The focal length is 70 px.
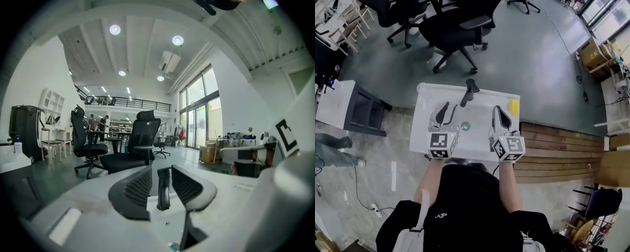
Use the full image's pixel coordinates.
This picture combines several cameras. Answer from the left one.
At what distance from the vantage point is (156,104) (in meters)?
6.092

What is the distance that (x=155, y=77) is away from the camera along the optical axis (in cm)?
550.9

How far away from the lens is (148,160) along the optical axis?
0.703 m

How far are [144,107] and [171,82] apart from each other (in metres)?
3.127

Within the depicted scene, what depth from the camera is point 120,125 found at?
5558 mm

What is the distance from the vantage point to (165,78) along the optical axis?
5223 millimetres

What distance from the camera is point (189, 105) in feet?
14.284

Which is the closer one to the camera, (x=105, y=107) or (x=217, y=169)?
(x=217, y=169)

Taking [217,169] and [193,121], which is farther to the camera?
[193,121]

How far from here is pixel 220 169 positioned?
4.541 ft

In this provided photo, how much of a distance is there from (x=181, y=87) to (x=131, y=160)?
573.9cm

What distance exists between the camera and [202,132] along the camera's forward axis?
337.2cm

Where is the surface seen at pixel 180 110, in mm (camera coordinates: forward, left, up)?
(5337, -1533, 1360)

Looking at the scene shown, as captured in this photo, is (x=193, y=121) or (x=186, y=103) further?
(x=186, y=103)

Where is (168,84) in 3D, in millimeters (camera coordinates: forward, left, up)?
(5975, -731, 3875)

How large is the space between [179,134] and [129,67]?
6.183m

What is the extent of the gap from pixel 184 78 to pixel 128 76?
4.378 metres

